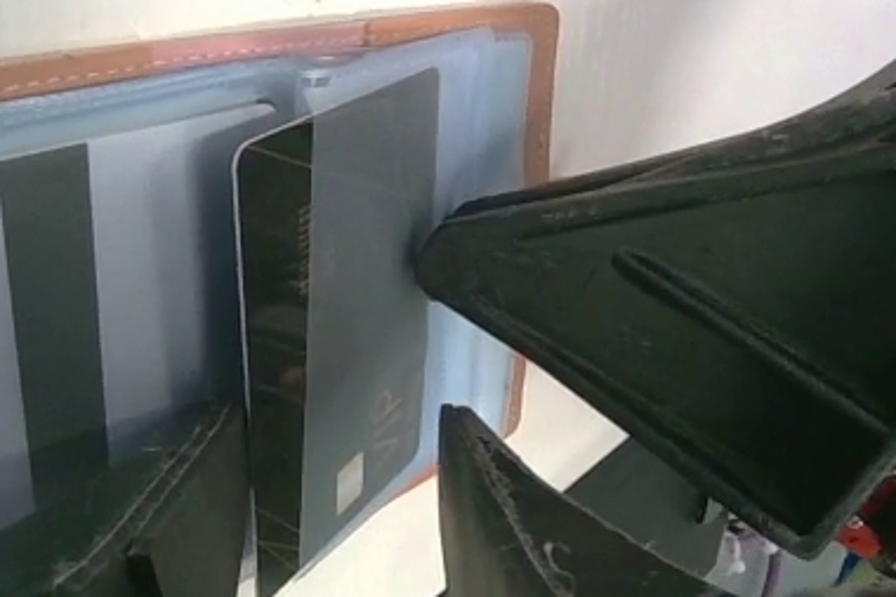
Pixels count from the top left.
### Is my end effector aligned on the thin credit card seen at (336, 187) inside 0.01 meters? Return a boolean.
false

### how much further forward from the jaw tips to the thin credit card seen at (336, 187)
Answer in a sentence.
The thin credit card seen at (336, 187) is 0.027 meters ahead.

